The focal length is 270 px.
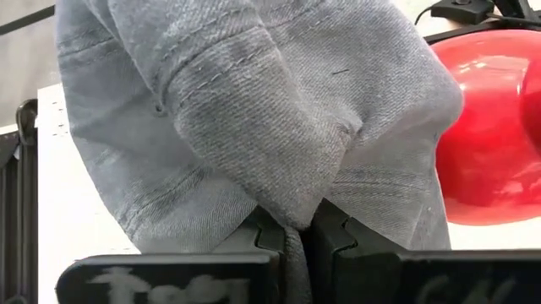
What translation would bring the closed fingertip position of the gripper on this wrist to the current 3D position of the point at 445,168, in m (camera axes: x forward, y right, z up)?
(0.034, 0.083, 0.009)

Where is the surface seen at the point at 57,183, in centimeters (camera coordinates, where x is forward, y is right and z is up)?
(26.6, -20.6, -3.2)

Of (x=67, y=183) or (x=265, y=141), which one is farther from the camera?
(x=67, y=183)

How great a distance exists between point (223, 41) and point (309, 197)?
0.159ft

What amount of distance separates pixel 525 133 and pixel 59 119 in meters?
0.352

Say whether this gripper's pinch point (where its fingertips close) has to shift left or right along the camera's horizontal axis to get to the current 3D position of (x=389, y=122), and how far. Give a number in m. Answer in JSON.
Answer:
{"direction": "right", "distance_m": 0.031}

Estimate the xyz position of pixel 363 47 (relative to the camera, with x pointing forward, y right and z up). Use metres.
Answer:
(0.094, 0.033, 0.036)

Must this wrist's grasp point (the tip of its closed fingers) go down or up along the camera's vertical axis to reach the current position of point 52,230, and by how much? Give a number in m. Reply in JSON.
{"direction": "down", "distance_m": 0.060}

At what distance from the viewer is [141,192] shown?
0.112m

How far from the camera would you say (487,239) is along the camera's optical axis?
0.279m

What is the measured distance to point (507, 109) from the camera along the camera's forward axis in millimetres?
125

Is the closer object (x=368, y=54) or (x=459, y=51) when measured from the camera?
(x=368, y=54)

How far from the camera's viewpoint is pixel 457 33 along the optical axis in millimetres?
294

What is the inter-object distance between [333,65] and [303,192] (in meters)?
0.045

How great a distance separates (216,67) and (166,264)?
0.175 feet

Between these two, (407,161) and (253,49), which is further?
(407,161)

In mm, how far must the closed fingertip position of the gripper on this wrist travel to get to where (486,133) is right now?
100

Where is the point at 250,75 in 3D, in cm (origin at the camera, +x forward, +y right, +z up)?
(7.4, -0.5, 2.0)

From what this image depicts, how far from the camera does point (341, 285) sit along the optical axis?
6.0cm

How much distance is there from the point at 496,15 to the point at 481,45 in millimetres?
198

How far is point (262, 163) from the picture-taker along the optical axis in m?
0.076

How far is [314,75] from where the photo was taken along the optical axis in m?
0.091

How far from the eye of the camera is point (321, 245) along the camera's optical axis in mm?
71

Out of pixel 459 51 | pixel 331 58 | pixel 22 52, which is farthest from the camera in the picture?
pixel 22 52

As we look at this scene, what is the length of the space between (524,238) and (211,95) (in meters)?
0.347

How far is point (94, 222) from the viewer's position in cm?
25.2

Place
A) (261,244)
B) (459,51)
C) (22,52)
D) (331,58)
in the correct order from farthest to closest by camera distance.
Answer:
(22,52) → (459,51) → (331,58) → (261,244)
